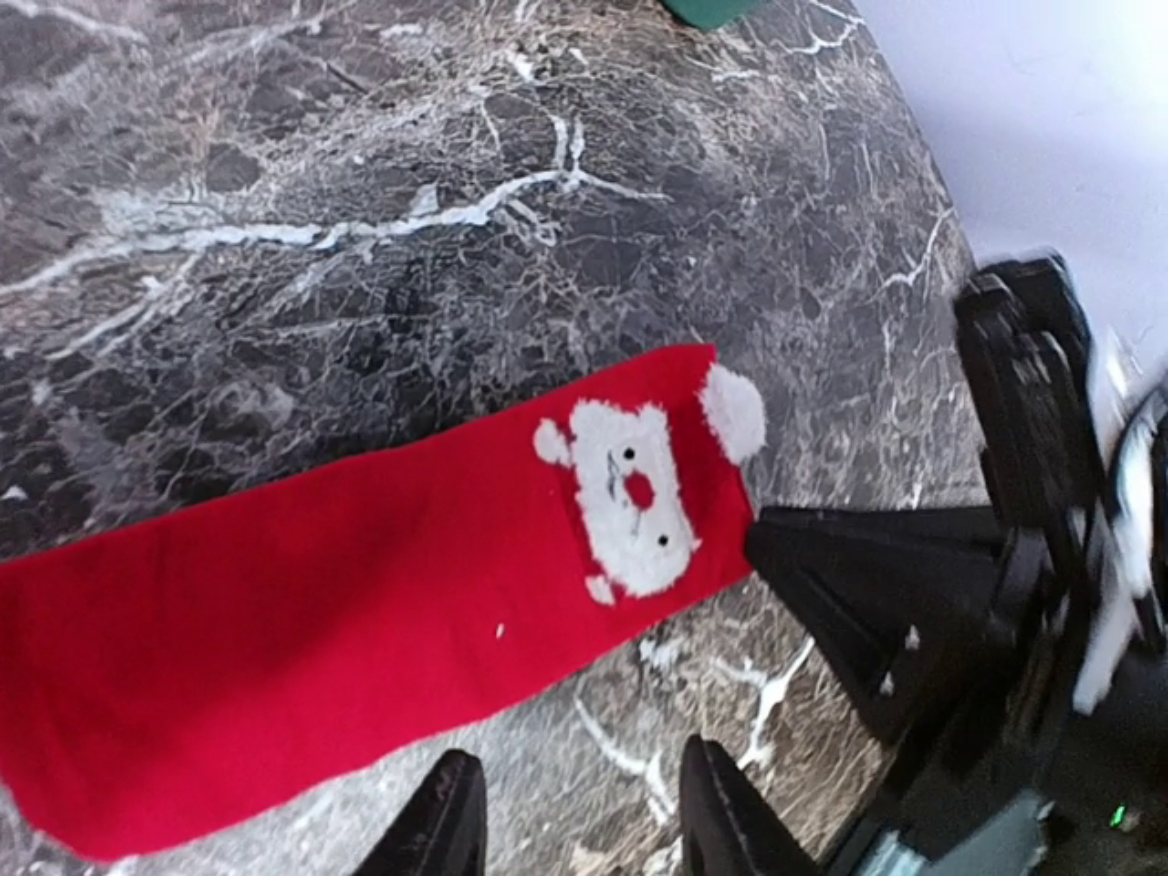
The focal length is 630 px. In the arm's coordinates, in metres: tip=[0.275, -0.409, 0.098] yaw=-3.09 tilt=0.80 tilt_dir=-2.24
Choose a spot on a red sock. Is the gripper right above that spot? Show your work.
Red sock: pixel (212, 657)
Spot straight below the gripper: (417, 680)
Error right in the picture ~ -0.052 m
Error up in the picture ~ 0.008 m
Picture right, in the arm's axes = (cos(yaw), sin(yaw)) = (cos(-3.09), sin(-3.09)) = (-0.999, -0.052)
Picture up, in the arm's axes = (-sin(yaw), cos(yaw)) = (0.052, -0.999)
Move = error right * picture right + error up * picture up = -0.052 * (-0.999, -0.052) + 0.008 * (0.052, -0.999) = (0.052, -0.005) m
New position = tip + move = (0.275, -0.409) + (0.052, -0.005) = (0.327, -0.414) m
Distance to move = sqrt(0.052**2 + (-0.005)**2) = 0.052 m
Lined up (within 0.02 m)? 0.052 >= 0.02, so no
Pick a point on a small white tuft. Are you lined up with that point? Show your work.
Small white tuft: pixel (732, 400)
Spot straight below the gripper: (417, 680)
Error right in the picture ~ 0.122 m
Error up in the picture ~ 0.087 m
Picture right, in the arm's axes = (cos(yaw), sin(yaw)) = (cos(-3.09), sin(-3.09)) = (-0.999, -0.052)
Picture up, in the arm's axes = (-sin(yaw), cos(yaw)) = (0.052, -0.999)
Move = error right * picture right + error up * picture up = 0.122 * (-0.999, -0.052) + 0.087 * (0.052, -0.999) = (-0.117, -0.093) m
New position = tip + move = (0.275, -0.409) + (-0.117, -0.093) = (0.158, -0.502) m
Distance to move = sqrt((-0.117)**2 + (-0.093)**2) = 0.149 m
Lined up (within 0.02 m)? 0.149 >= 0.02, so no
